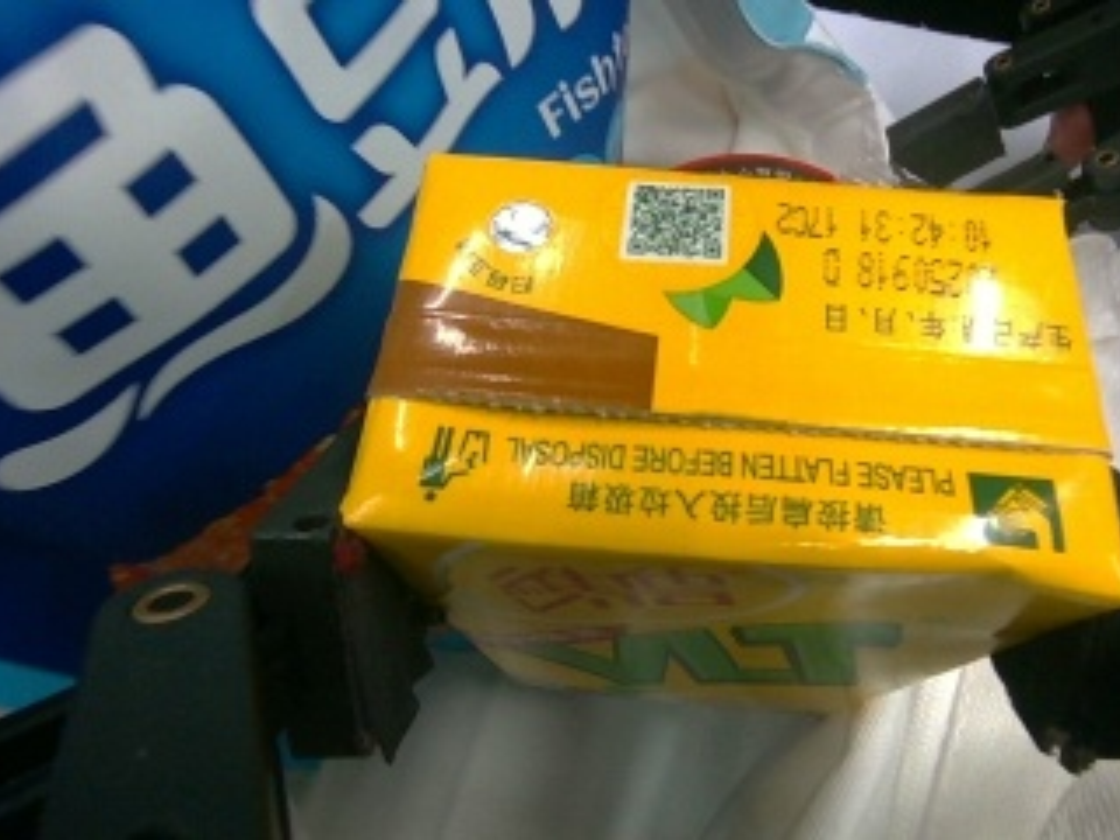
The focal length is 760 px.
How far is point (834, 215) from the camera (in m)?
0.071
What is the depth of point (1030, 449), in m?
0.065
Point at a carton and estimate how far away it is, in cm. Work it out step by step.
Location: (736, 481)
Opposite edges: (368, 412), (1108, 467)
Size in the image = √((1108 - 368)² + (467 - 412)²) = 742 px
Actual size ≈ 6.5 cm
Distance = focal length × actual size / size in the image = 760 × 6.5 / 742 = 6.7 cm
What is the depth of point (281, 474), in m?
0.094
